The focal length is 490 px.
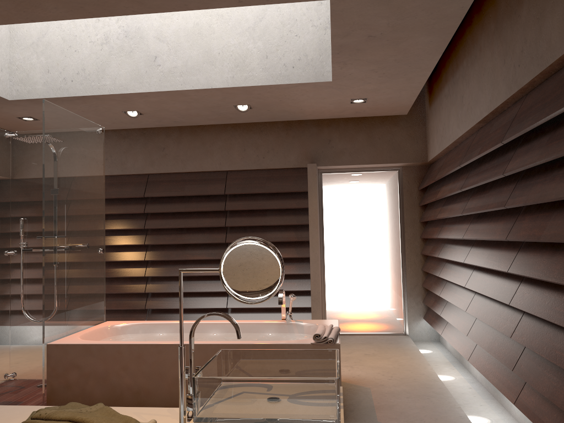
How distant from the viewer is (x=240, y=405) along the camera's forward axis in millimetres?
1337

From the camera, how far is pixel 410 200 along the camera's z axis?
5.81m

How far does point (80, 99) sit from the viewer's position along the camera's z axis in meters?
4.49

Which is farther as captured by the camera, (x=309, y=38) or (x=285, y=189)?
(x=285, y=189)

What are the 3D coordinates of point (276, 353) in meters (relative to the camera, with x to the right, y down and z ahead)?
(-0.02, 0.48, 1.66)

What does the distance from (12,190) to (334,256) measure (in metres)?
3.49

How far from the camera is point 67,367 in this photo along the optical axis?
3.32 m

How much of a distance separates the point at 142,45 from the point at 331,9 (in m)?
2.17

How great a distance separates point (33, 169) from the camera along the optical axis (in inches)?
172

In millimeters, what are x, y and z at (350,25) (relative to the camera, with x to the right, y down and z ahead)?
(428, -1161, 3050)

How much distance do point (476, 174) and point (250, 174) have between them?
2.89 metres

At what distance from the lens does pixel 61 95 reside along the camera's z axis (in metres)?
4.40

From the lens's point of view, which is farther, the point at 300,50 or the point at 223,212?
the point at 223,212

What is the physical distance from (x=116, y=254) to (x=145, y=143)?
1.38 m

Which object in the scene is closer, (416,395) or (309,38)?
(416,395)

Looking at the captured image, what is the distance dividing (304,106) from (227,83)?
0.99 metres

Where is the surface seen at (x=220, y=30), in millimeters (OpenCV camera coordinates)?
(-542, -1587, 4272)

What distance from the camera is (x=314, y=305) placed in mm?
5374

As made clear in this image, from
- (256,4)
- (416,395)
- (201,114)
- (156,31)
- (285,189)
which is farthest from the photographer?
(285,189)

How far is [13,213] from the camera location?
172 inches

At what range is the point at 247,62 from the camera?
423 cm

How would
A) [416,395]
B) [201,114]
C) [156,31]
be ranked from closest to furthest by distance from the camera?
[416,395]
[156,31]
[201,114]

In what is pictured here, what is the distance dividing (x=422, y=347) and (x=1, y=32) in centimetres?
523
